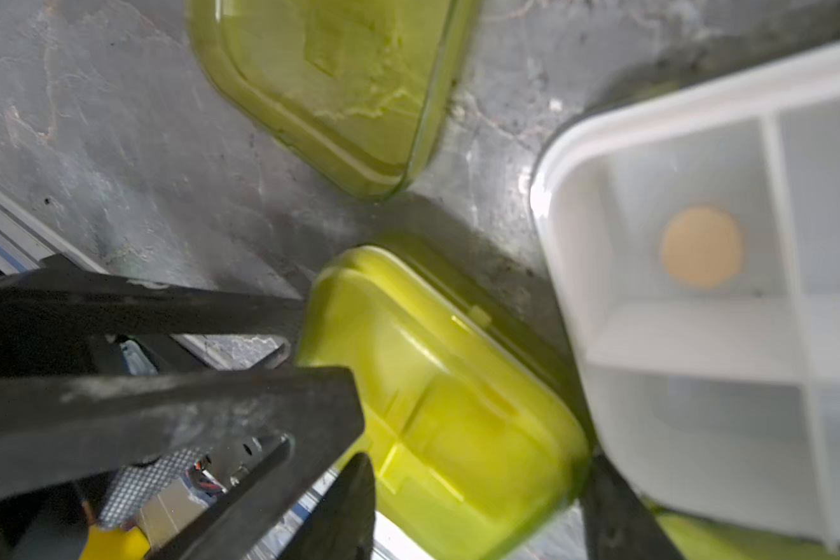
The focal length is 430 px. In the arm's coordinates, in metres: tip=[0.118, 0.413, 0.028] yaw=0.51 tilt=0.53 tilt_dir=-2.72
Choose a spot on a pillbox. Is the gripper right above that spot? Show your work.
Pillbox: at (444, 395)
Where the gripper would land: (486, 473)
Offset right in the picture ~ -0.010 m
Offset up in the picture ~ 0.017 m
Picture right, in the arm's axes = (cos(yaw), sin(yaw)) = (cos(0.51), sin(0.51)) = (0.873, 0.488)
Picture up, in the arm's axes = (-sin(yaw), cos(yaw)) = (-0.488, 0.873)
Move = offset right * picture right + offset up * picture up = -0.010 * (0.873, 0.488) + 0.017 * (-0.488, 0.873) = (-0.017, 0.010) m
Goal = tip + move = (0.118, 0.413) + (-0.017, 0.010) = (0.101, 0.423) m
Length of the move = sqrt((-0.017)**2 + 0.010**2) = 0.01972 m
Lined up (within 0.02 m)? 0.01972 < 0.02, so yes
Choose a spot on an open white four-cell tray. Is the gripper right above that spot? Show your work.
Open white four-cell tray: at (821, 309)
Where the gripper would land: (486, 473)
Offset right in the picture ~ 0.050 m
Offset up in the picture ~ 0.048 m
Picture right, in the arm's axes = (cos(yaw), sin(yaw)) = (cos(0.51), sin(0.51)) = (0.873, 0.488)
Picture up, in the arm's axes = (-sin(yaw), cos(yaw)) = (-0.488, 0.873)
Move = offset right * picture right + offset up * picture up = 0.050 * (0.873, 0.488) + 0.048 * (-0.488, 0.873) = (0.020, 0.066) m
Goal = tip + move = (0.118, 0.413) + (0.020, 0.066) = (0.138, 0.479) m
Length of the move = sqrt(0.020**2 + 0.066**2) = 0.069 m
Lined up (within 0.02 m)? 0.069 >= 0.02, so no
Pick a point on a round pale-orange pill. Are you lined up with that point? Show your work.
Round pale-orange pill: at (702, 245)
Where the gripper would land: (486, 473)
Offset right in the picture ~ 0.032 m
Offset up in the picture ~ 0.053 m
Picture right, in the arm's axes = (cos(yaw), sin(yaw)) = (cos(0.51), sin(0.51)) = (0.873, 0.488)
Picture up, in the arm's axes = (-sin(yaw), cos(yaw)) = (-0.488, 0.873)
Move = offset right * picture right + offset up * picture up = 0.032 * (0.873, 0.488) + 0.053 * (-0.488, 0.873) = (0.002, 0.062) m
Goal = tip + move = (0.118, 0.413) + (0.002, 0.062) = (0.120, 0.475) m
Length of the move = sqrt(0.002**2 + 0.062**2) = 0.062 m
Lined up (within 0.02 m)? 0.062 >= 0.02, so no
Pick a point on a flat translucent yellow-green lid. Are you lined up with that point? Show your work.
Flat translucent yellow-green lid: at (332, 12)
Where the gripper would land: (486, 473)
Offset right in the picture ~ -0.049 m
Offset up in the picture ~ 0.087 m
Picture right, in the arm's axes = (cos(yaw), sin(yaw)) = (cos(0.51), sin(0.51)) = (0.873, 0.488)
Picture up, in the arm's axes = (-sin(yaw), cos(yaw)) = (-0.488, 0.873)
Move = offset right * picture right + offset up * picture up = -0.049 * (0.873, 0.488) + 0.087 * (-0.488, 0.873) = (-0.085, 0.052) m
Goal = tip + move = (0.118, 0.413) + (-0.085, 0.052) = (0.033, 0.465) m
Length of the move = sqrt((-0.085)**2 + 0.052**2) = 0.100 m
Lined up (within 0.02 m)? 0.100 >= 0.02, so no
